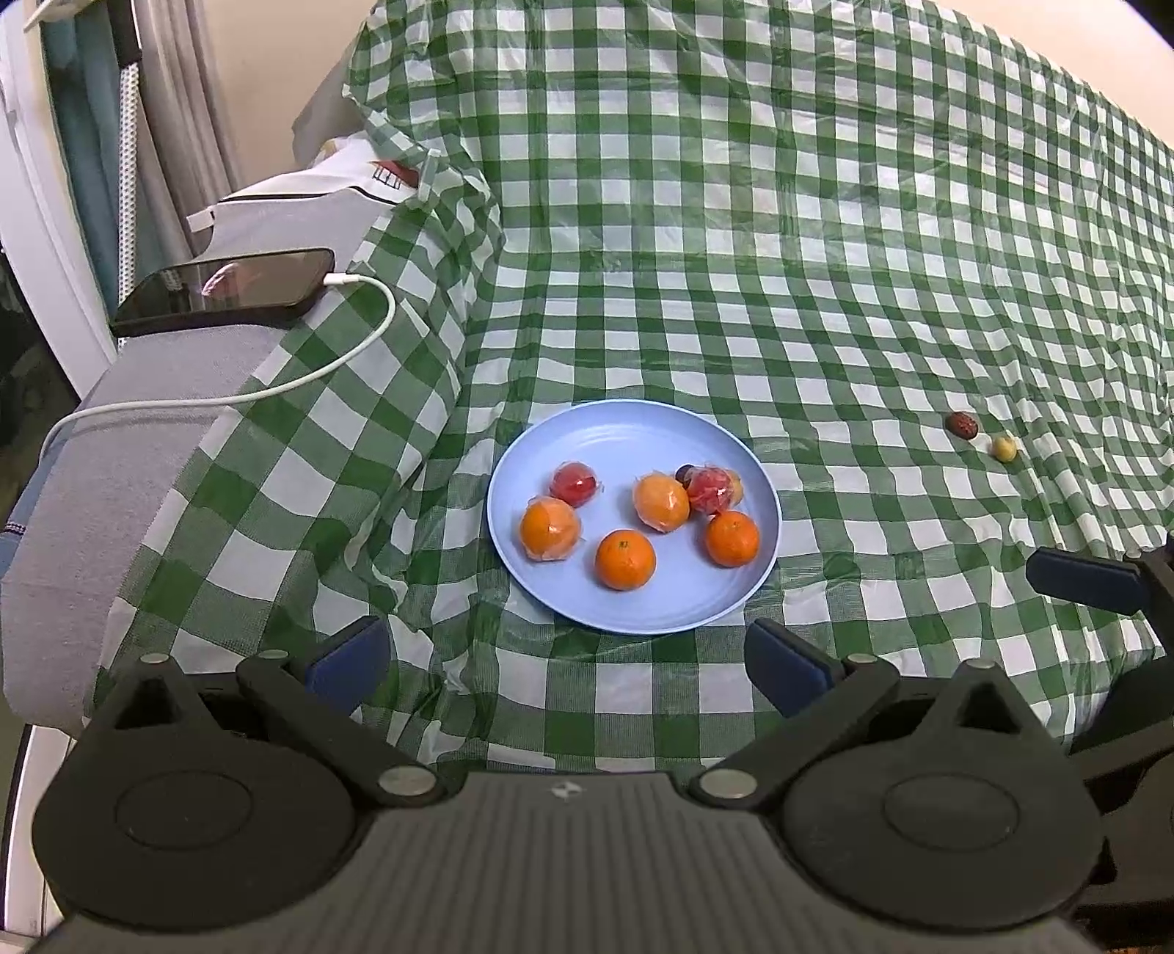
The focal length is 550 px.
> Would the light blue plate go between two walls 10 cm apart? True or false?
false
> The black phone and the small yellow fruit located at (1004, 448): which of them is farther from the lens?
the small yellow fruit
